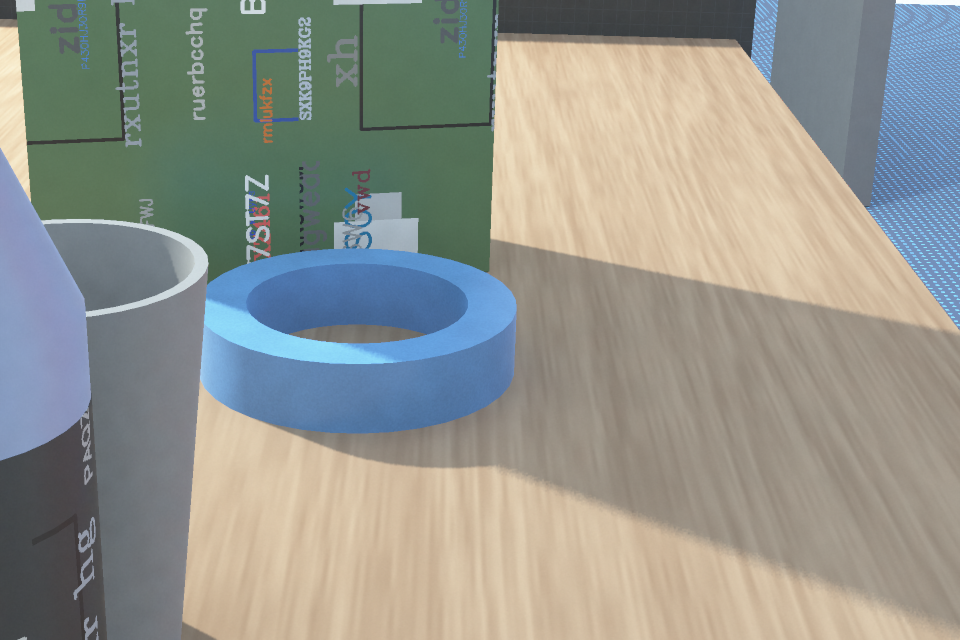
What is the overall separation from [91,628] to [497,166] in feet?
1.725

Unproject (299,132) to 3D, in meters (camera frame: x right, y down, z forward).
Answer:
(-0.068, -0.071, 0.610)

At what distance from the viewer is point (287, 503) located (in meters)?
0.467

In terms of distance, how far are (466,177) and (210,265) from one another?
0.106 meters

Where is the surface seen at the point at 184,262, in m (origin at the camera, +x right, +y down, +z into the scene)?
(-0.069, -0.013, 0.375)

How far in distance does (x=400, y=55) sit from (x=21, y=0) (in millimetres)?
139

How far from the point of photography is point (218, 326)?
52.7 centimetres

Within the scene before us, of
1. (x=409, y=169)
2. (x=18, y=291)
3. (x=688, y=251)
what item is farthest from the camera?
(x=688, y=251)

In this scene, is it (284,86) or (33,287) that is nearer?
(33,287)

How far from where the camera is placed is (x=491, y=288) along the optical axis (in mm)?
568

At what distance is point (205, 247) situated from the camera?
61.7 centimetres

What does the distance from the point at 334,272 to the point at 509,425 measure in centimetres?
10.5

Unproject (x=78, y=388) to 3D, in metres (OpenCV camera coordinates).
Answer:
(-0.069, 0.012, 0.277)

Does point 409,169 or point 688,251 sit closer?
point 409,169

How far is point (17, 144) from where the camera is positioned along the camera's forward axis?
0.806m

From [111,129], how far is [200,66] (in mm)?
40

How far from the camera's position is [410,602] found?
1.375 feet

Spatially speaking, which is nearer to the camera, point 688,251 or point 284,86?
point 284,86

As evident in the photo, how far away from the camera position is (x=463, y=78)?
2.032ft

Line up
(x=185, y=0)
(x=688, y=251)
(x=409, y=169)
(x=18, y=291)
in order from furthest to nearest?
(x=688, y=251)
(x=409, y=169)
(x=185, y=0)
(x=18, y=291)

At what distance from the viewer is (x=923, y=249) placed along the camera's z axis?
8.826 feet

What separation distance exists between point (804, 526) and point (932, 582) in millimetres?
41

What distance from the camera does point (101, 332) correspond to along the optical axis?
1.096ft
